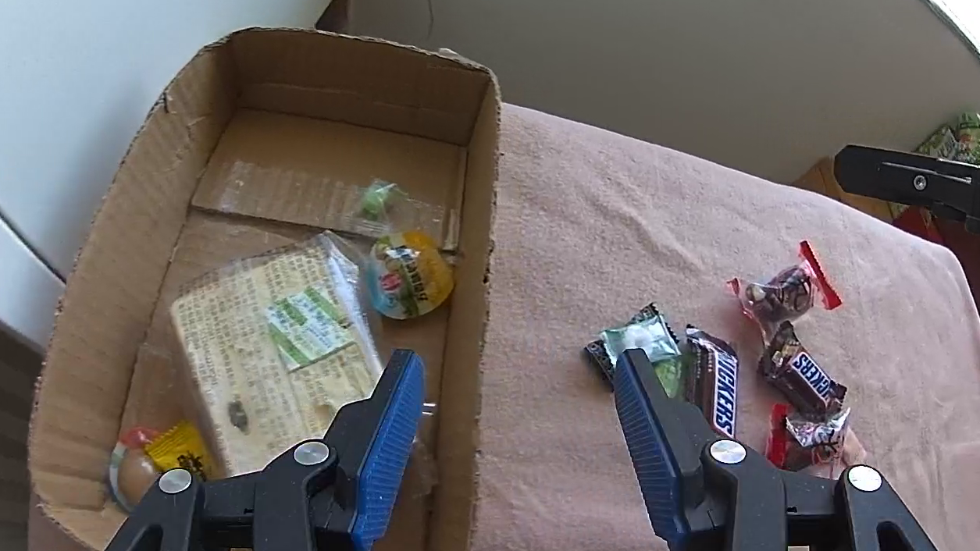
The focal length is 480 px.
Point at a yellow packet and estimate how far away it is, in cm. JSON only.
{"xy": [178, 449], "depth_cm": 14.7}
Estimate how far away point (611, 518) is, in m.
0.200
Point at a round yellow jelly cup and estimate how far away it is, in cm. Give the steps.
Position in the image: (412, 281)
Endpoints: (401, 232), (417, 316)
Apparent size = √((417 − 401)² + (316 − 232)²) = 86 px
Actual size ≈ 4.1 cm
Distance from the camera = focal length × actual size ÷ apparent size = 480 × 4.1 ÷ 86 = 22.9 cm
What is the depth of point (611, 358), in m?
0.232
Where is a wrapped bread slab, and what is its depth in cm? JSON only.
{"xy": [272, 351], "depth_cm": 16.6}
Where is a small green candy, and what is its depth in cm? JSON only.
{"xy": [377, 199], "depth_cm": 23.7}
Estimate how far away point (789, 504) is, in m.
0.064
